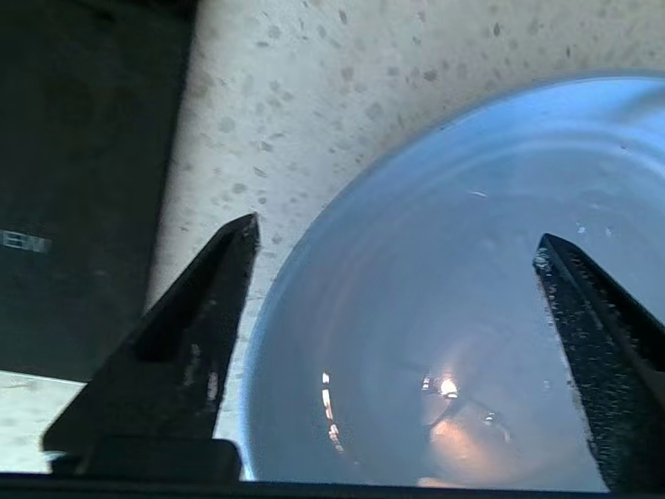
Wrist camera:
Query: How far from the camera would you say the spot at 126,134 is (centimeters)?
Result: Around 11.8 cm.
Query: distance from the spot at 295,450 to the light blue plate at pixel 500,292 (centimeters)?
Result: I get 8.7 cm.
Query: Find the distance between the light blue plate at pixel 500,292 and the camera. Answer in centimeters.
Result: I'd say 15.0 cm.
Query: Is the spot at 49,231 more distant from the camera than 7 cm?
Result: Yes.
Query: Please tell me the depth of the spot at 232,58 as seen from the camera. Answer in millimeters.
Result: Around 120 mm.
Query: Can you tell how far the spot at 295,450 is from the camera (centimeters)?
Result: The depth is 15.0 cm.
